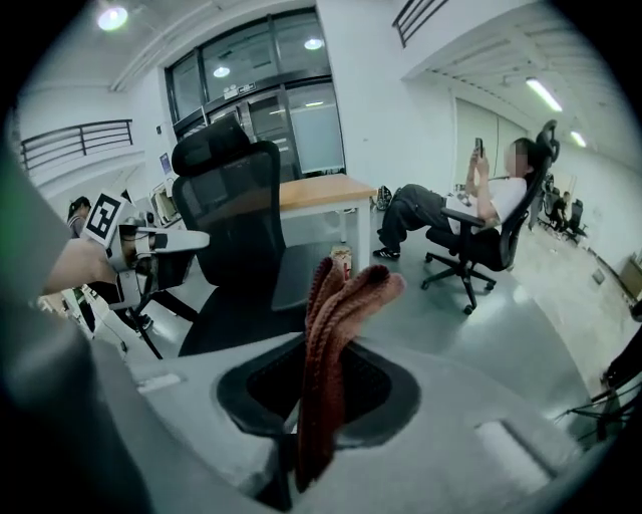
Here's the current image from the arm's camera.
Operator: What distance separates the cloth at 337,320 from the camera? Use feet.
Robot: roughly 0.3 ft
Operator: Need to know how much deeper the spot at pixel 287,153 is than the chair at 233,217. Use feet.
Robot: roughly 6.4 ft
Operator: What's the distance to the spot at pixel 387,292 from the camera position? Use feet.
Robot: roughly 0.3 ft
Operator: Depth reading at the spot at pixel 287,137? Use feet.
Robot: roughly 7.6 ft
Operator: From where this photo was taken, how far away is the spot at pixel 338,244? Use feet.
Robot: roughly 5.6 ft
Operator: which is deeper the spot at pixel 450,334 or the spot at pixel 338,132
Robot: the spot at pixel 338,132
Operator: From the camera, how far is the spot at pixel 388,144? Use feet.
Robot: roughly 7.0 ft
